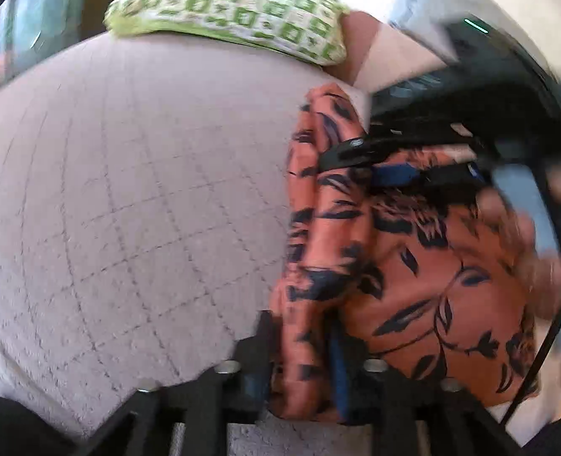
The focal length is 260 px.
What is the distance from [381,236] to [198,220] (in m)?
0.12

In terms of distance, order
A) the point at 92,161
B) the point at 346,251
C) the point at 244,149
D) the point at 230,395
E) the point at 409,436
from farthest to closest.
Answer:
the point at 244,149 > the point at 92,161 > the point at 346,251 > the point at 230,395 > the point at 409,436

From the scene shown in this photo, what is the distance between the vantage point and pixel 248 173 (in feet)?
0.70

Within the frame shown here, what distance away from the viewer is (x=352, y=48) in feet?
1.68

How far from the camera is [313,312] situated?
0.332 feet

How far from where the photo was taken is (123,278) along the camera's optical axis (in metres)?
0.12

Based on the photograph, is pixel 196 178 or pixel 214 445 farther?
pixel 196 178

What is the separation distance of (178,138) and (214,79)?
0.16 metres

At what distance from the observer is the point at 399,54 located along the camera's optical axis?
1.671 feet

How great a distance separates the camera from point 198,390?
6.4 centimetres

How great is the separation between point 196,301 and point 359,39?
68.0cm

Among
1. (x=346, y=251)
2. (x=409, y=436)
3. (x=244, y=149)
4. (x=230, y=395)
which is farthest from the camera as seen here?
(x=244, y=149)

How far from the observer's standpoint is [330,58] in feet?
1.49

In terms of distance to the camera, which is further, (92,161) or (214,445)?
(92,161)

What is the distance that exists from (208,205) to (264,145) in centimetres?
10.0

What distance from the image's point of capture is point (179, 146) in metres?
0.20

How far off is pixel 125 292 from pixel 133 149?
125mm

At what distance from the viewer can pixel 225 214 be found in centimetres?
17.9

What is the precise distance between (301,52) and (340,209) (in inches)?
19.06

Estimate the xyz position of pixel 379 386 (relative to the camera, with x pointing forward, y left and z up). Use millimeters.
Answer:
(63, -30, -48)

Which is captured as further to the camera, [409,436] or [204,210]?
[204,210]

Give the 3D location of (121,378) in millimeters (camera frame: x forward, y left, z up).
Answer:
(93, 80, -71)

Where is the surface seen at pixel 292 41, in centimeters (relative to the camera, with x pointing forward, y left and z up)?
(42.3, -1.8, 38.0)
